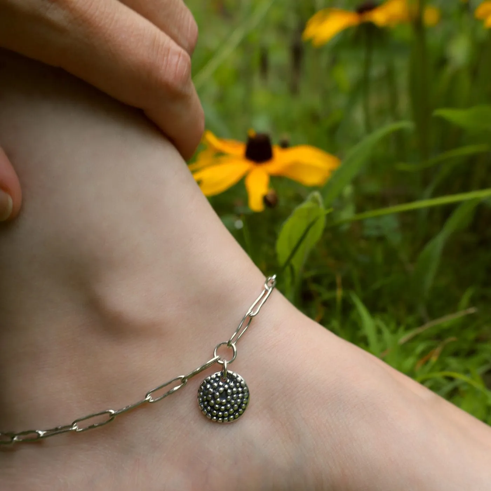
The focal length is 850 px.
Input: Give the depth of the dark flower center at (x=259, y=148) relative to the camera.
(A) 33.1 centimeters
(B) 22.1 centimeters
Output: (A)
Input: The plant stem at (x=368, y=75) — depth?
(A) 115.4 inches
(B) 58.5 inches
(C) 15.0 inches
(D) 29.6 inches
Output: (C)
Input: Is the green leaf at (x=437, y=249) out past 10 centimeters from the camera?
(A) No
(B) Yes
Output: (B)
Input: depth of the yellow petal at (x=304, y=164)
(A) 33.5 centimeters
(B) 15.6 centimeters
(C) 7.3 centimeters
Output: (A)
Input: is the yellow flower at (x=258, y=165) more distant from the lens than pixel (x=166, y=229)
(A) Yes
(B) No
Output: (A)
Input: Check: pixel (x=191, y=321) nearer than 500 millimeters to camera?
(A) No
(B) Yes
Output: (B)
